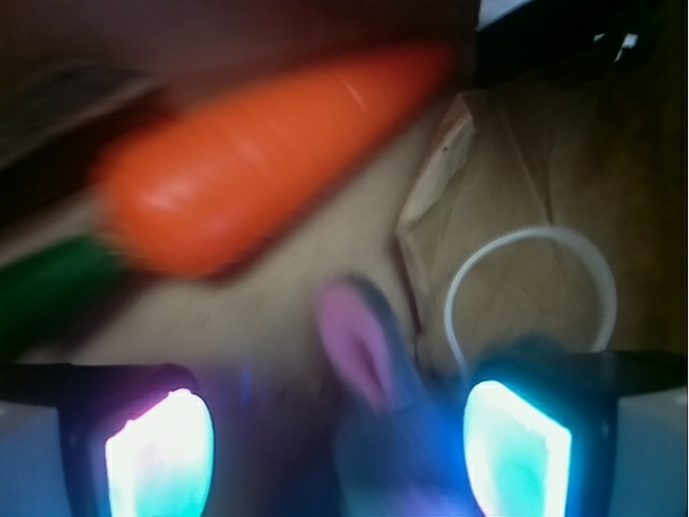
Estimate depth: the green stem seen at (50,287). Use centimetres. 7.5
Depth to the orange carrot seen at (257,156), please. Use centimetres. 7.6
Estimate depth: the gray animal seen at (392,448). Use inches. 3.7
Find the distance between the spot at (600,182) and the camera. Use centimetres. 9.5
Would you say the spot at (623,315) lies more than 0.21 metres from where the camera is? no
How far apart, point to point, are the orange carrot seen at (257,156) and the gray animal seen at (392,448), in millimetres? 81
